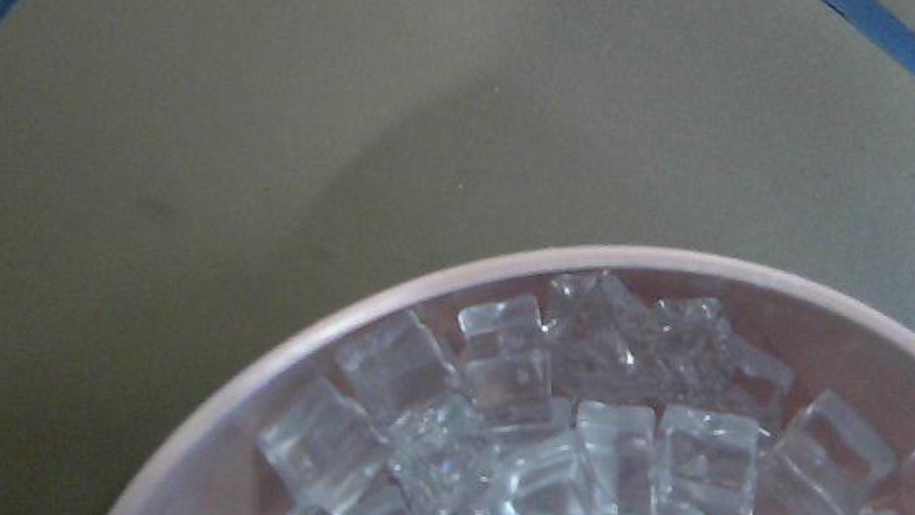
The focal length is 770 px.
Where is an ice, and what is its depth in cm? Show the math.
Pixel: (324, 452)
Opposite edges: (286, 412), (362, 489)
Size in pixels = sqrt((362 - 286)**2 + (489 - 412)**2) = 108 px
Real size ~ 2.7 cm
Distance = focal length * real size / size in pixels = 770 * 2.7 / 108 = 19.2 cm
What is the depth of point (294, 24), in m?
0.220
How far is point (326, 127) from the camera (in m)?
0.223
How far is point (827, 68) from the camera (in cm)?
23.1
